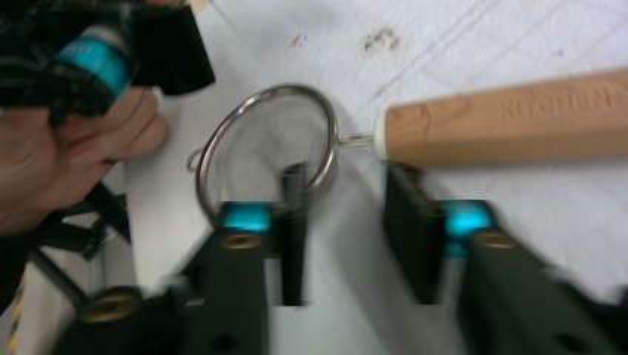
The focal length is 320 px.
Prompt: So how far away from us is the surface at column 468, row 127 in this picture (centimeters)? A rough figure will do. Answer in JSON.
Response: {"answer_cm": 9}

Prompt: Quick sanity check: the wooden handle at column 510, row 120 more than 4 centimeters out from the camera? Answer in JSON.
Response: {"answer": true}

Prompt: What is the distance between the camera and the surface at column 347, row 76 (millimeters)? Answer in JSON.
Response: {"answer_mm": 147}

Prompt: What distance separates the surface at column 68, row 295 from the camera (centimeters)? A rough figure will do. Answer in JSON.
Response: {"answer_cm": 116}

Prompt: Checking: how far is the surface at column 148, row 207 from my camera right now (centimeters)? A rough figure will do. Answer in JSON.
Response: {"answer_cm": 19}

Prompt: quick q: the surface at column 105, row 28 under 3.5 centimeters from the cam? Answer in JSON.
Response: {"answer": false}

